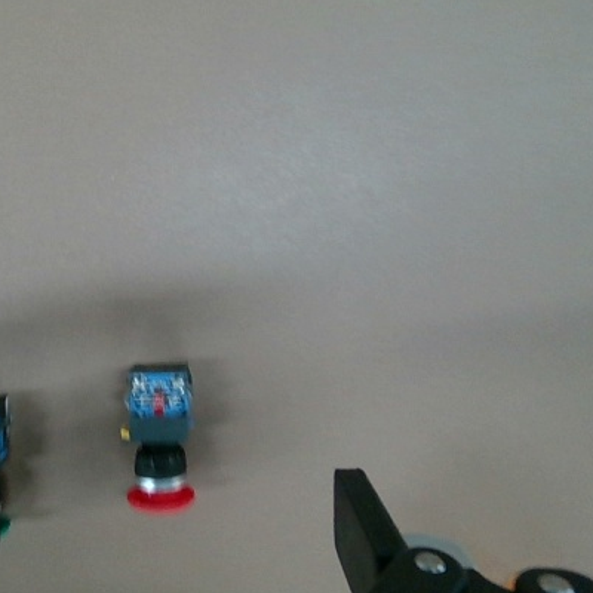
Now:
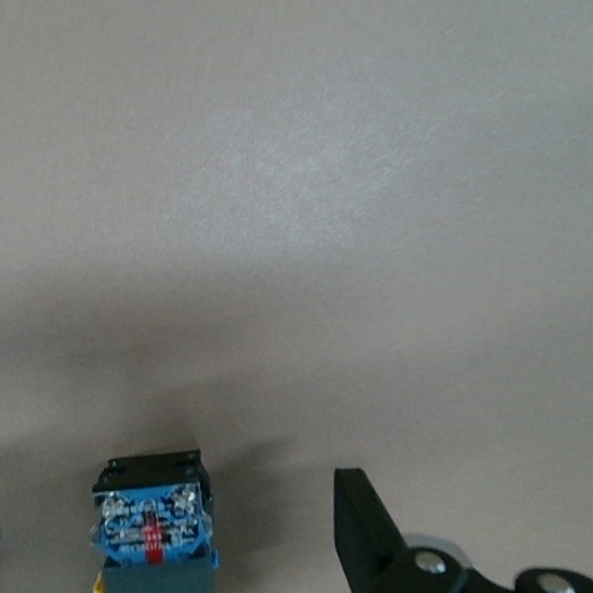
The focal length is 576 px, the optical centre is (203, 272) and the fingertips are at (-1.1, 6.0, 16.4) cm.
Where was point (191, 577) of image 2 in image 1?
[178, 426]
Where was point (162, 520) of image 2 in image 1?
[165, 392]
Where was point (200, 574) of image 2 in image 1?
[183, 425]
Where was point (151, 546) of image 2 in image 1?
[158, 407]
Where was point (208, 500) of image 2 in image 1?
[191, 388]
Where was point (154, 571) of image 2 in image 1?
[157, 422]
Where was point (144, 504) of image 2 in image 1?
[156, 383]
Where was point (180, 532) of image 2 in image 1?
[173, 400]
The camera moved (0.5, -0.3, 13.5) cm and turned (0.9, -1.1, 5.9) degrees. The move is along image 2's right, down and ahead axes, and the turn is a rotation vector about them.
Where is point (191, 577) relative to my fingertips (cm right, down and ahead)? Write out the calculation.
Same point in image 1: (178, 426)
Lens distortion: small
With the camera's turn undone = (178, 426) rotated by (-0.9, 1.1, -5.9) degrees = (205, 437)
Parallax in y = 437 - 577 = -140 px
Pixels from centre = 437 - 272 = 165 px
Depth = (focal length × move down - pixels from centre × move ahead) / parallax = (576 × (-0.3) - 165 × 13.5) / (-140) = (-172.8 - 2227.5) / (-140) = -2400.3 / (-140) = 17.1 cm
Right of the camera ≈ -0.3 cm
Down from the camera ≈ 9.2 cm
From the fingertips = (right, down, depth) - fingertips = (-0.3, 9.2, 17.1) - (-1.1, 6.0, 16.4) = (0.8, 3.2, 0.7) cm
Between the fingers? no
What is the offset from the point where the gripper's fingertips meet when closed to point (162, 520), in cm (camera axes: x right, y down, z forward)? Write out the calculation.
Same point in image 1: (165, 392)
Lens distortion: small
With the camera's turn undone = (165, 392) rotated by (-0.9, 1.1, -5.9) degrees = (189, 404)
Parallax in y = 404 - 520 = -116 px
Pixels from centre = 404 - 272 = 132 px
Depth = (focal length × move down - pixels from centre × move ahead) / parallax = (576 × (-0.3) - 132 × 13.5) / (-116) = (-172.8 - 1782) / (-116) = -1954.8 / (-116) = 16.9 cm
Right of the camera = (x - centre x) × depth / focal length = (162 - 203) × 16.9 / 576 = -1.2 cm
Down from the camera = (y - centre y) × depth / focal length = (520 - 272) × 16.9 / 576 = 7.3 cm
From the fingertips = (right, down, depth) - fingertips = (-1.2, 7.3, 16.9) - (-1.1, 6.0, 16.4) = (-0.1, 1.3, 0.5) cm
Between the fingers? maybe
